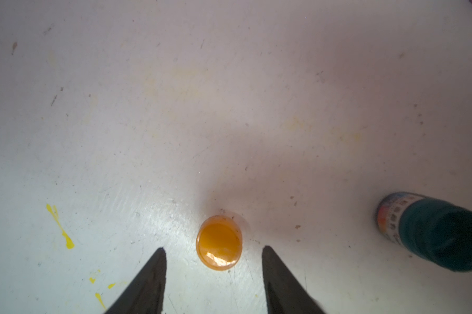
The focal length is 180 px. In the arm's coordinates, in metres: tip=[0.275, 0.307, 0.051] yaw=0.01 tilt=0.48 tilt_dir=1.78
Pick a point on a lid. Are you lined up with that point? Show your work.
Lid: pixel (219, 243)
Where the gripper would land: (220, 236)
Gap right in the picture ≈ 0.000 m
Gap up in the picture ≈ -0.005 m
Picture right, in the arm's axes = (cos(yaw), sin(yaw)) = (cos(0.01), sin(0.01)) = (1.000, 0.010)
Picture up, in the arm's axes = (-sin(yaw), cos(yaw)) = (-0.010, 1.000)
Move = gap right × picture right + gap up × picture up = 0.000 × (1.000, 0.010) + (-0.005) × (-0.010, 1.000) = (0.000, -0.005) m
Goal = tip + move = (0.275, 0.307) + (0.000, -0.005) = (0.275, 0.302) m
Distance to move = √(0.000² + (-0.005)²) = 0.005 m
Lined up (within 0.02 m)? 0.005 < 0.02, so yes
